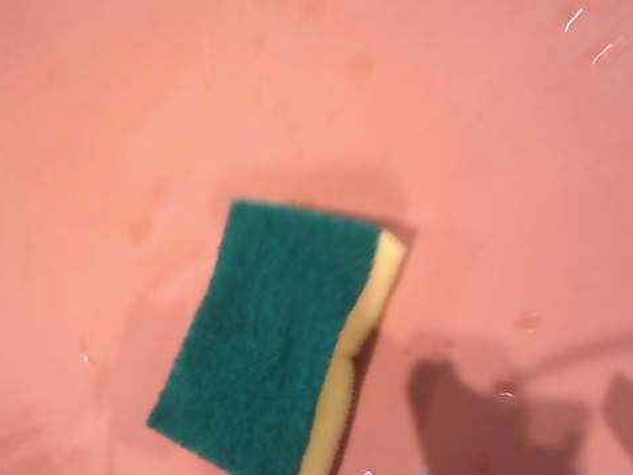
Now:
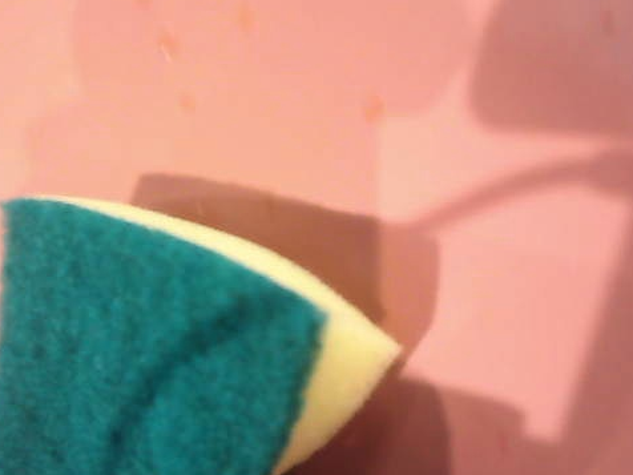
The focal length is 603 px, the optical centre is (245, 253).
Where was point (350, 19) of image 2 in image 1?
[378, 110]
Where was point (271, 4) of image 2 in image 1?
[344, 104]
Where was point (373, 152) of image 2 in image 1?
[386, 162]
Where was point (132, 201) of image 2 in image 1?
[270, 192]
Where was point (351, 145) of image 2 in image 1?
[377, 160]
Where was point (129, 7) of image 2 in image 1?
[274, 106]
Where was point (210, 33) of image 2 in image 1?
[314, 117]
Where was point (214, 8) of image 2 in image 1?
[317, 106]
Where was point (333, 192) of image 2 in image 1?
[369, 179]
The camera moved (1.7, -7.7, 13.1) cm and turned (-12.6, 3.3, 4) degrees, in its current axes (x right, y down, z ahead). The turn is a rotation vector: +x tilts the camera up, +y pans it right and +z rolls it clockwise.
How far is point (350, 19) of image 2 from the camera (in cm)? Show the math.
Same point in image 1: (378, 110)
Lens distortion: small
Without the rotation = (378, 110) rotated by (12.6, -3.3, -4) degrees = (336, -46)
Disparity in y = -46 − 19 = -65 px
Pixels from centre = -46 − 253 = -299 px
Depth = (focal length × move down − pixels from centre × move ahead) / disparity = (603 × (-7.7) − (-299) × 13.1) / (-65) = (-4643.1 − (-3916.9)) / (-65) = -726.2 / (-65) = 11.2 cm
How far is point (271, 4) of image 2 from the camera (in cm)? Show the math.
Same point in image 1: (344, 104)
Lens distortion: small
Without the rotation = (344, 104) rotated by (12.6, -3.3, -4) degrees = (299, -52)
Disparity in y = -52 − 4 = -56 px
Pixels from centre = -52 − 253 = -305 px
Depth = (focal length × move down − pixels from centre × move ahead) / disparity = (603 × (-7.7) − (-305) × 13.1) / (-56) = (-4643.1 − (-3995.5)) / (-56) = -647.6 / (-56) = 11.6 cm
